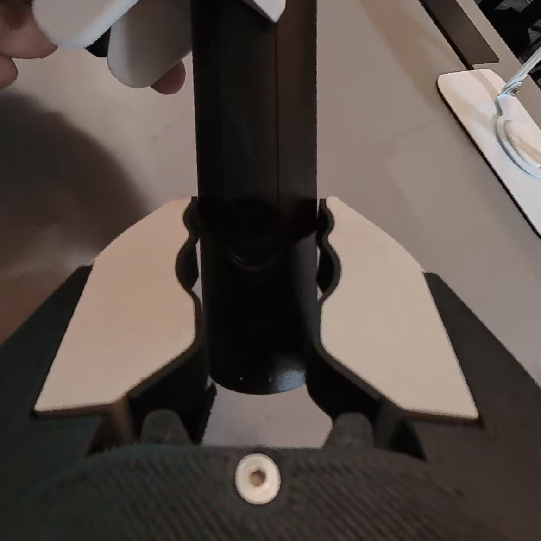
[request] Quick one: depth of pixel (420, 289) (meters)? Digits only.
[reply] 0.091
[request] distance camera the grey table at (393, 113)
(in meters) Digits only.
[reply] 0.341
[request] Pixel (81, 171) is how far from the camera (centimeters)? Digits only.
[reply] 18.9
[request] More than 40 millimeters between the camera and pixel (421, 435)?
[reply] Yep
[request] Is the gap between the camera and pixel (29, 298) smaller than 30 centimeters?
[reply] Yep
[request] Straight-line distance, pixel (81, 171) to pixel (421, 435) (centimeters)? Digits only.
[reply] 19.3
